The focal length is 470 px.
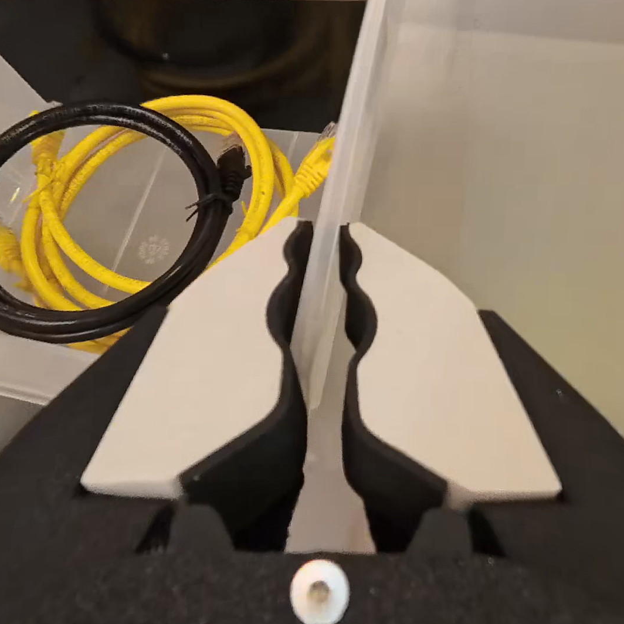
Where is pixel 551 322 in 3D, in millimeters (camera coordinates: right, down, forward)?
(115, 4, 224)

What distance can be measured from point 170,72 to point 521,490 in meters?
0.223

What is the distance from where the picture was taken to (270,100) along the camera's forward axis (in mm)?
218

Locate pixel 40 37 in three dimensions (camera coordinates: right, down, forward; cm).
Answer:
(-12.6, -12.9, 21.2)

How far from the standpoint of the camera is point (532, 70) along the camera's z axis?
0.286 metres

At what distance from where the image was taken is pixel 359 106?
129 millimetres

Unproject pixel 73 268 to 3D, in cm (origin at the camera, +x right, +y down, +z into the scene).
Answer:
(-12.0, -2.4, 24.1)

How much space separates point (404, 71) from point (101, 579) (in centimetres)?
32.4

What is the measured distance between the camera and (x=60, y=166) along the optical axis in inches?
8.95

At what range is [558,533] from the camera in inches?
2.38

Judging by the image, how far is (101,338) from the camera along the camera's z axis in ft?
0.585

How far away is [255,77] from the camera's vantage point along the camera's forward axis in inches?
8.07

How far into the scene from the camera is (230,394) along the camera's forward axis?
78mm

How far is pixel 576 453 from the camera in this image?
6.9cm
